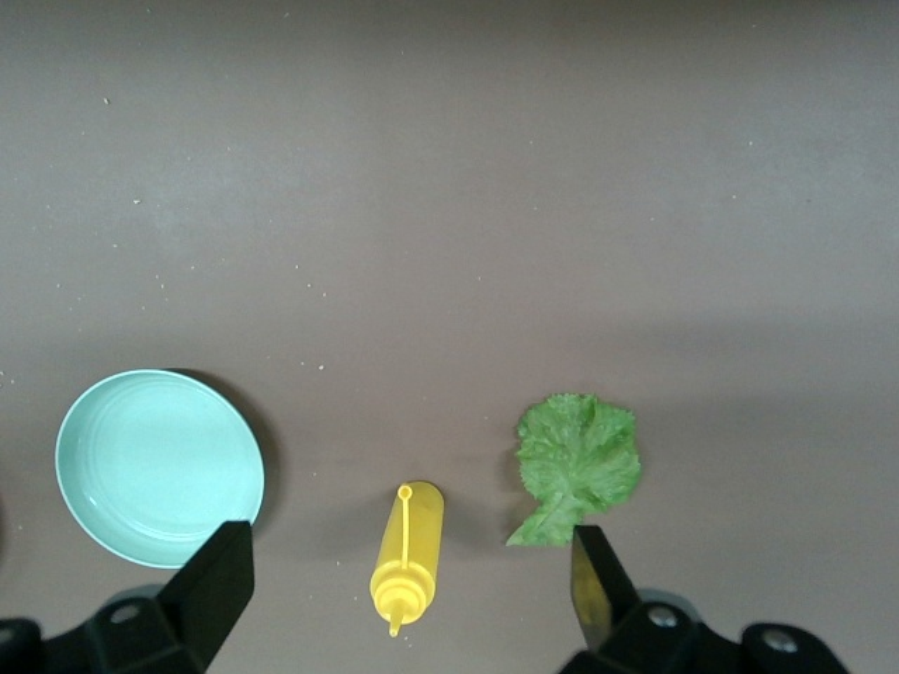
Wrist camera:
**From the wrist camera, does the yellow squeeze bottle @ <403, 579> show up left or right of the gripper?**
left

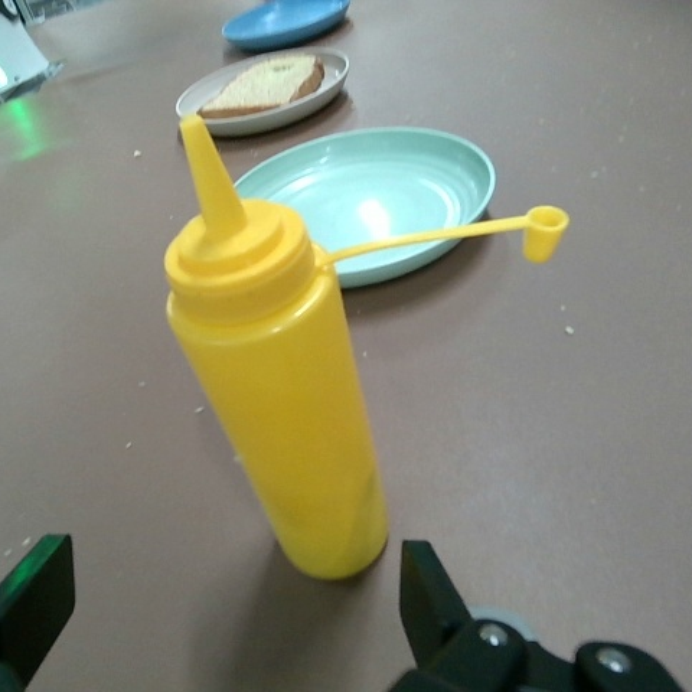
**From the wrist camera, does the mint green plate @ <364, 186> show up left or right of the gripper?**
right

